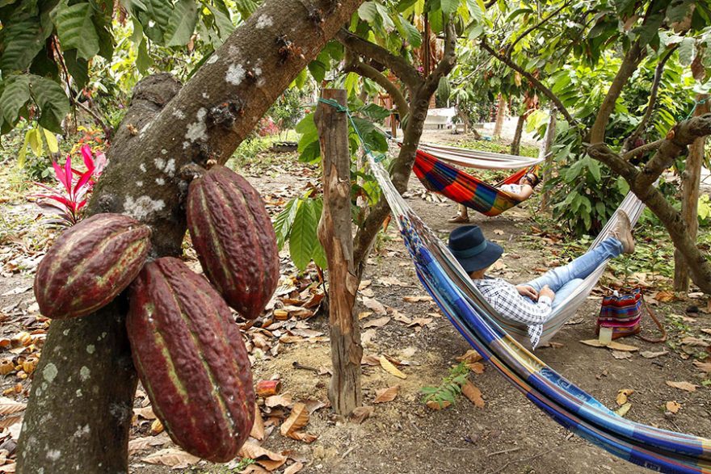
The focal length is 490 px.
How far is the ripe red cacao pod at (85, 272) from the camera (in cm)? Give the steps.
Endpoints: (41, 314), (142, 222)
True span ≈ 13.3 cm
Span in pixels = √((142 − 41)² + (314 − 222)²) = 137 px
Distance from the camera = focal length × true span / span in pixels = 490 × 13.3 / 137 = 47.6 cm
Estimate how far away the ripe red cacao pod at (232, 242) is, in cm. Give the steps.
Endpoints: (211, 165), (257, 316)
True span ≈ 17.8 cm
Span in pixels = √((257 − 211)² + (316 − 165)²) = 158 px
Distance from the camera = focal length × true span / span in pixels = 490 × 17.8 / 158 = 55.2 cm
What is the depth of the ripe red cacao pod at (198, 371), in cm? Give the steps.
Endpoints: (151, 259), (232, 459)
True span ≈ 21.5 cm
Span in pixels = √((232 − 151)² + (459 − 259)²) = 216 px
Distance from the camera = focal length × true span / span in pixels = 490 × 21.5 / 216 = 48.8 cm
